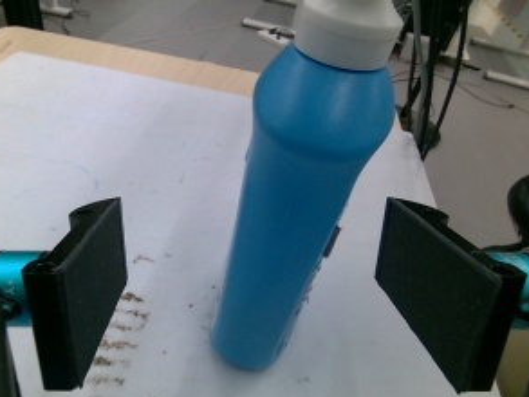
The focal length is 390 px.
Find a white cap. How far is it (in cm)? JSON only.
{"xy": [347, 29], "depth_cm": 11.8}
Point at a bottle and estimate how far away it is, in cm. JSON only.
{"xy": [324, 94], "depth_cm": 12.6}
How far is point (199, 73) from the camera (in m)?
0.52
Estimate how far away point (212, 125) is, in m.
0.42
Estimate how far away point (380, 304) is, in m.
0.28
